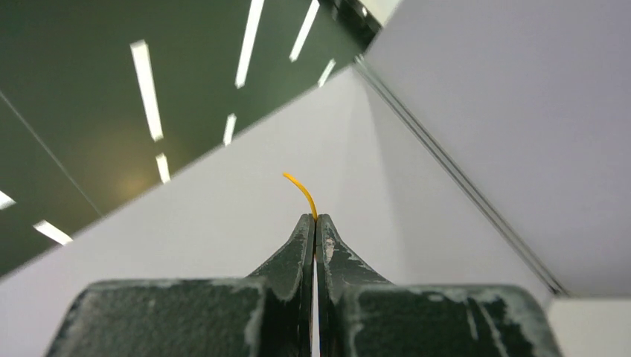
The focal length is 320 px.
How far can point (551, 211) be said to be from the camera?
865mm

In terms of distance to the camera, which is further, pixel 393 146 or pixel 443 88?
pixel 393 146

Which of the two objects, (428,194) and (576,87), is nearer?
(576,87)

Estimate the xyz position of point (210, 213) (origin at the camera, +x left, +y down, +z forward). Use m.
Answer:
(0.244, 0.076, 0.713)

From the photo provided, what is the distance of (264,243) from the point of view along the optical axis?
73.5cm

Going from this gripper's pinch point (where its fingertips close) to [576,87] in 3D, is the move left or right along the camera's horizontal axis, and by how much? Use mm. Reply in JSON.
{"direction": "right", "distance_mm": 541}

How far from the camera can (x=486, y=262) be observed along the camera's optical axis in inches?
37.09

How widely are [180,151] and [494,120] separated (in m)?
2.577

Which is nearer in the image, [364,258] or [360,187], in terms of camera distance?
[364,258]

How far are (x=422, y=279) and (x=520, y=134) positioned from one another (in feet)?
1.475

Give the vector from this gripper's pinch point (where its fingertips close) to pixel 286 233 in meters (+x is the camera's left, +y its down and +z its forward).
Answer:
(0.079, 0.108, 0.612)

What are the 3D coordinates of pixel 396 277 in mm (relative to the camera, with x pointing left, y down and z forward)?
(-197, 251, 826)

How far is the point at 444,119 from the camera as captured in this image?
941 mm

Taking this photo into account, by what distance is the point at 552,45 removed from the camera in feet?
2.154

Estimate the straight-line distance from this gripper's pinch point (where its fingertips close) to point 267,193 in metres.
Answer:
0.639

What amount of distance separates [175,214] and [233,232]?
5.04 inches

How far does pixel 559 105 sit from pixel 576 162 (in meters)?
0.151

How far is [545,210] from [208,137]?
2666mm

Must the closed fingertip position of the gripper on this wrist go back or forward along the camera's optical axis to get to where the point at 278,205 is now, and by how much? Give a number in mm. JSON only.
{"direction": "forward", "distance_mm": 626}

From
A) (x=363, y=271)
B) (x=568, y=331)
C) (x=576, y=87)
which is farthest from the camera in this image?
(x=568, y=331)

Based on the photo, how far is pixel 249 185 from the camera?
0.766 m

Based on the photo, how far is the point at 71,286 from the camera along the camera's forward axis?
0.583 m

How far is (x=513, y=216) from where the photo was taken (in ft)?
3.141

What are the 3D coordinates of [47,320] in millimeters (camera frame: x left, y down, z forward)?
(477, 246, 557)

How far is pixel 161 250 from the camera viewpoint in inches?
25.77

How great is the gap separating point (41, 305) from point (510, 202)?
112.6 centimetres

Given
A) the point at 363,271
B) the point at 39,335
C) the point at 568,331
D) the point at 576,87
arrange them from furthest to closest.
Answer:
1. the point at 568,331
2. the point at 576,87
3. the point at 39,335
4. the point at 363,271
